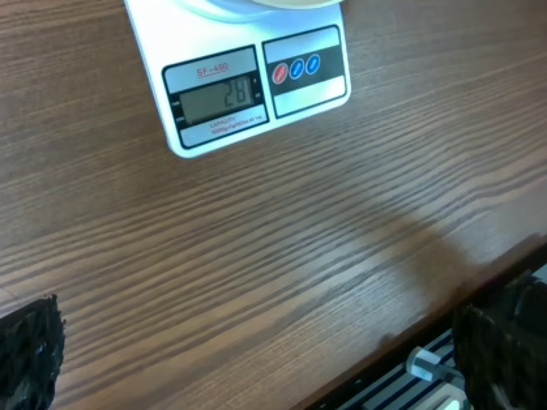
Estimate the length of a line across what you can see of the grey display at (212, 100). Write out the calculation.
True size ≈ 5.0 cm
Edges: (183, 109), (251, 89)
Apparent size = √((251 − 183)² + (109 − 89)²) = 71 px
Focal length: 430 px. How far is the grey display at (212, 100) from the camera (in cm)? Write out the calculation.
Distance = focal length × true size ÷ apparent size = 430 × 5.0 ÷ 71 = 30.3 cm
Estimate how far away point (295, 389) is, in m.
0.368
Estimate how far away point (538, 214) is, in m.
0.503
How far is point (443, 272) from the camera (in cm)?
43.8
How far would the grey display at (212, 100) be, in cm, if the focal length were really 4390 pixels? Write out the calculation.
Distance = focal length × true size ÷ apparent size = 4390 × 5.0 ÷ 71 = 309.2 cm
